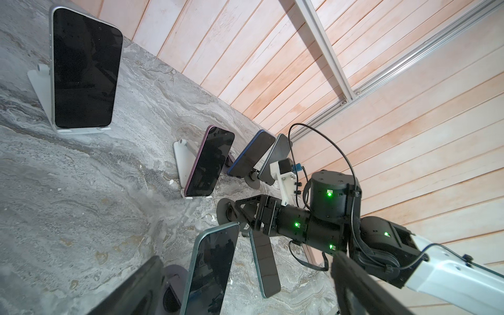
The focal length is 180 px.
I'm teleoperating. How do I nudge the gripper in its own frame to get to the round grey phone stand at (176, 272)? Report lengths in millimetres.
115mm to the left, 196mm down, 126mm forward
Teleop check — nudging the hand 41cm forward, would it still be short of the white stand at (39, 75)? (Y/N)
N
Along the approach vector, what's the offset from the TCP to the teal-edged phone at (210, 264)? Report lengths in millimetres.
81mm
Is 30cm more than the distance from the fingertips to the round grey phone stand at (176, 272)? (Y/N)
Y
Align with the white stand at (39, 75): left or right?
left
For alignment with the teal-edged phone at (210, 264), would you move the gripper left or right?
left
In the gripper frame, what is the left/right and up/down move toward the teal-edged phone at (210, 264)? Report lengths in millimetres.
42mm to the left, 114mm down
